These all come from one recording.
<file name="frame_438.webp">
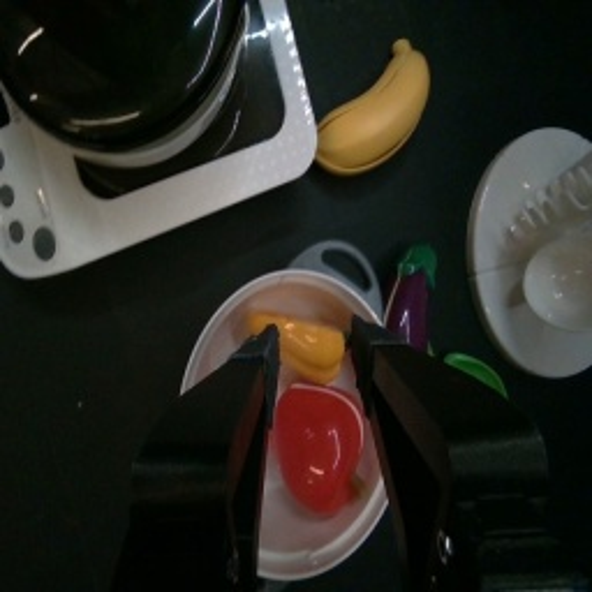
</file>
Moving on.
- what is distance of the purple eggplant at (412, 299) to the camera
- About 23.0 centimetres.
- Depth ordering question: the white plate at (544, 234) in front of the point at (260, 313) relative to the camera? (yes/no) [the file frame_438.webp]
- No.
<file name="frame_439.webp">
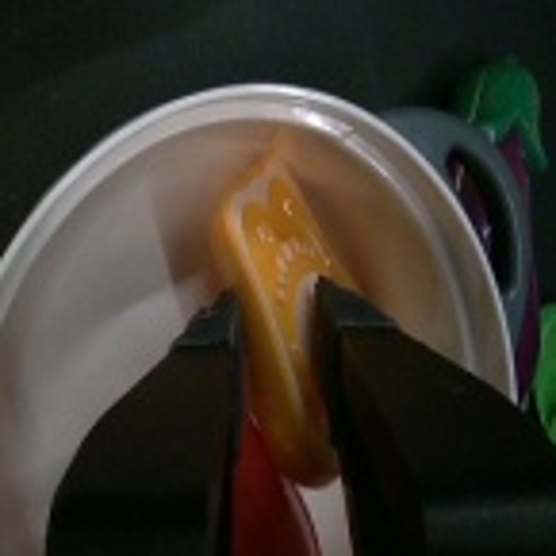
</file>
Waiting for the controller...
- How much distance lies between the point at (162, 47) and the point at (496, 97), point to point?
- About 9.4 centimetres.
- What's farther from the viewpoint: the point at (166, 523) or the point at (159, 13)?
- The point at (159, 13).
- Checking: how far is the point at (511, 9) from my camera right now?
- About 19.5 centimetres.
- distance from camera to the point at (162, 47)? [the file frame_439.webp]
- About 15.9 centimetres.
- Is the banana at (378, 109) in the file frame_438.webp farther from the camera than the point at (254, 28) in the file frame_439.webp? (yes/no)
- Yes.
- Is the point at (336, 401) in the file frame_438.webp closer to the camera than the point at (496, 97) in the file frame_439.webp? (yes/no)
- No.
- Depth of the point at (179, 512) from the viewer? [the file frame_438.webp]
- About 7.1 centimetres.
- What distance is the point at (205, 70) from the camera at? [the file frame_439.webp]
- About 16.3 centimetres.
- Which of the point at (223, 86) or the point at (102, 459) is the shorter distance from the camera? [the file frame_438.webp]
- The point at (223, 86).
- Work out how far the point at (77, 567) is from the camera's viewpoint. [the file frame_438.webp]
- About 21.3 centimetres.
